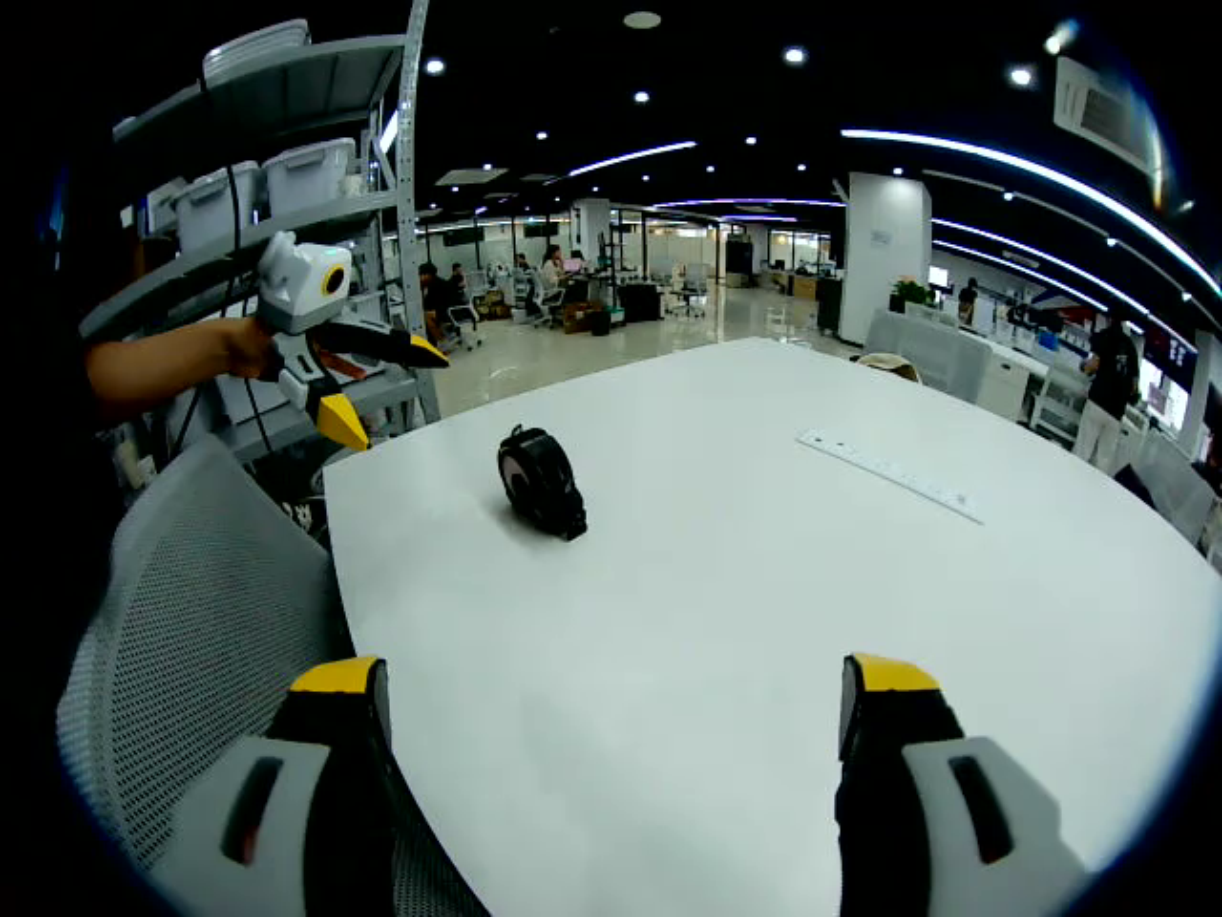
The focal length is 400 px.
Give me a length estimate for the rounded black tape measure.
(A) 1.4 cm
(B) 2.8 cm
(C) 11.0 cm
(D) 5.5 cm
(C)
